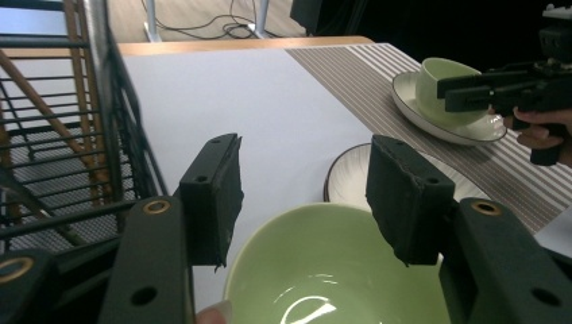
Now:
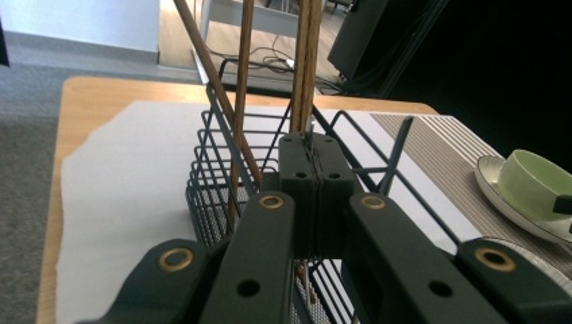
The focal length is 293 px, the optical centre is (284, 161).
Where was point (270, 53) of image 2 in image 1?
[229, 20]
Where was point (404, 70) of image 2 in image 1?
[363, 13]
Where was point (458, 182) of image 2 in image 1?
[375, 104]
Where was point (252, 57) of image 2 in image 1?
[211, 27]
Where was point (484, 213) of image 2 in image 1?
[398, 128]
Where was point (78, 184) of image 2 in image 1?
out of view
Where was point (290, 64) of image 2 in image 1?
[252, 27]
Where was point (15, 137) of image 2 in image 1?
out of view
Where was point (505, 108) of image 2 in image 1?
[466, 34]
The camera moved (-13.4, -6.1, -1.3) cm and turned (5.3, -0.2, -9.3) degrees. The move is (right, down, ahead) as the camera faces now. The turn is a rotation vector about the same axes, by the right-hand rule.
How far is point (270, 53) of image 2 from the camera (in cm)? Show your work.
In image 1: (229, 20)
Lens distortion: small
Without the rotation = (229, 20) rotated by (-5.3, 0.2, 9.3) degrees = (253, 45)
Disparity in x = 253 − 270 = -17 px
Pixels from centre = 253 − 284 = -31 px
Depth = (focal length × move right − pixels from centre × move ahead) / disparity = (293 × (-13.4) − (-31) × (-1.3)) / (-17) = (-3926.2 − 40.3) / (-17) = -3966.5 / (-17) = 233.3 cm
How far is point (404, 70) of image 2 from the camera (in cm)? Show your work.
In image 1: (363, 13)
Lens distortion: small
Without the rotation = (363, 13) rotated by (-5.3, 0.2, 9.3) degrees = (381, 59)
Disparity in x = 381 − 404 = -23 px
Pixels from centre = 381 − 284 = 97 px
Depth = (focal length × move right − pixels from centre × move ahead) / disparity = (293 × (-13.4) − 97 × (-1.3)) / (-23) = (-3926.2 − (-126.1)) / (-23) = -3800.1 / (-23) = 165.2 cm
